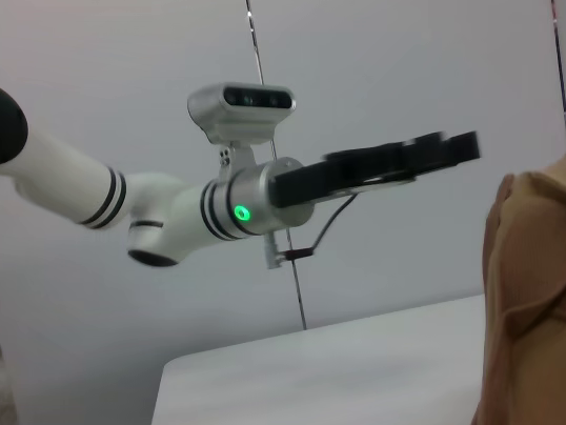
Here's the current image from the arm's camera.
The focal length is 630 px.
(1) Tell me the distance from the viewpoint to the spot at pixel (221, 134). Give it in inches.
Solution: 20.9 inches or so.
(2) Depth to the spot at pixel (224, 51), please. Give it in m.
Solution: Approximately 0.810 meters.
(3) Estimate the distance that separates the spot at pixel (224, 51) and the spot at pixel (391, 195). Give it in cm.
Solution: approx 29.0 centimeters
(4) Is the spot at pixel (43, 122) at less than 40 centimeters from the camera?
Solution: No
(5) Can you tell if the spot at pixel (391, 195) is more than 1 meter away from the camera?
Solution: No
